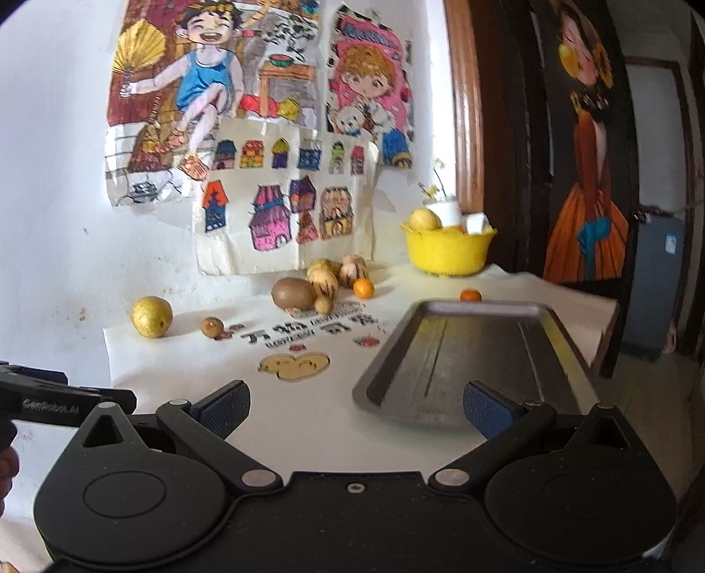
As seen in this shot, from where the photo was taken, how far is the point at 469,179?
716 mm

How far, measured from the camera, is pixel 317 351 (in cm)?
34.1

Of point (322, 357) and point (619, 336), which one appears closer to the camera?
point (322, 357)

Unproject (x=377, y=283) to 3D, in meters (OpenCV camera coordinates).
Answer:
(0.039, -0.039, 0.616)

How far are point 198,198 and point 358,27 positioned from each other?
1.705 feet

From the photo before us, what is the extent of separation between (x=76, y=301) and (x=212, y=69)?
416mm

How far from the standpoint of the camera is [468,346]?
33.3 cm

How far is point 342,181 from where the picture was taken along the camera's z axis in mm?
609

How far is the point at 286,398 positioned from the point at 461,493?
21.8 centimetres

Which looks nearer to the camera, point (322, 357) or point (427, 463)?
point (427, 463)

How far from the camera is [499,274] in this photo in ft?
2.166

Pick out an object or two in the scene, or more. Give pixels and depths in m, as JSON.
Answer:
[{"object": "white cloth", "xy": [308, 423], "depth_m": 0.220}, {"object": "yellow pear", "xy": [150, 323], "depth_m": 0.345}, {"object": "yellow bowl", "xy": [447, 251], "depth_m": 0.613}, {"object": "kiwi", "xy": [293, 294], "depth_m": 0.448}, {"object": "dark metal tray", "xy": [462, 353], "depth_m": 0.318}, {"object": "printed cloth", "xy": [308, 397], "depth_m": 0.254}]

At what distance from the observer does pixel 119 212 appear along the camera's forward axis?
0.374 metres

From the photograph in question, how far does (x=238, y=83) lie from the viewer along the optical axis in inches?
17.05

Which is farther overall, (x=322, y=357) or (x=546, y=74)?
(x=546, y=74)

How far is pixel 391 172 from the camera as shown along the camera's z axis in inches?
27.07

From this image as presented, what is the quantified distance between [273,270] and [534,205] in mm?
751

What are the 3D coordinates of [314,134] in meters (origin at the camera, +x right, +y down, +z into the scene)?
(-0.076, -0.309, 0.541)
